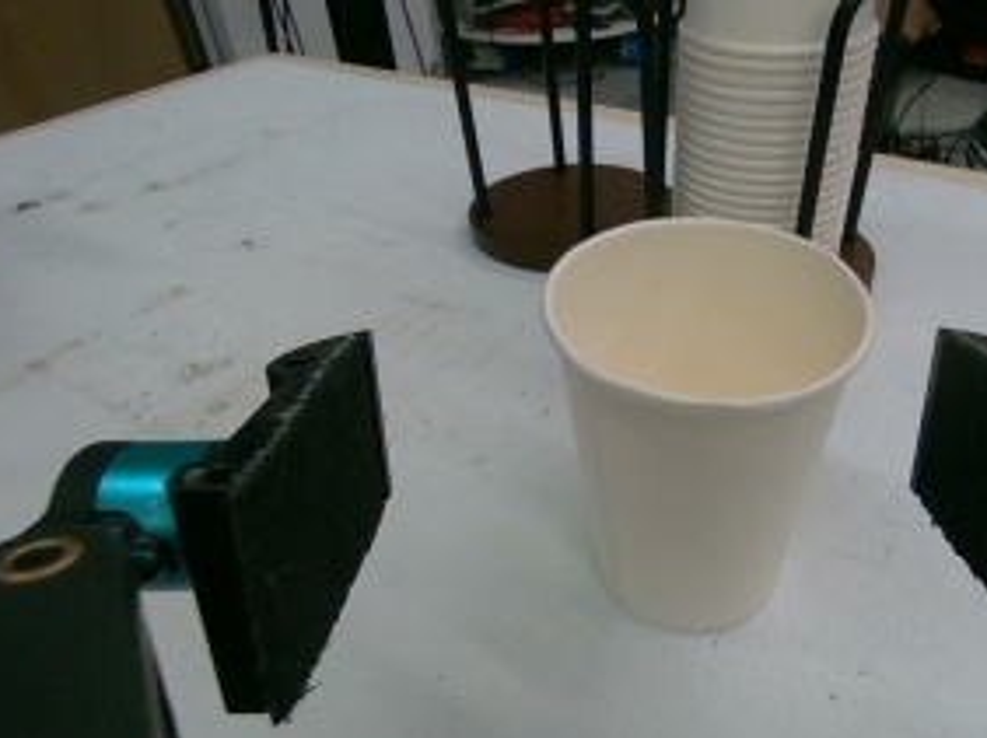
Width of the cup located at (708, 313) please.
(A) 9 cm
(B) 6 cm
(B)

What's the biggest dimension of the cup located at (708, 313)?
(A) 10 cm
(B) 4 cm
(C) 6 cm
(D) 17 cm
(A)

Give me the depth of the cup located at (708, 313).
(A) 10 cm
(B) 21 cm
(B)

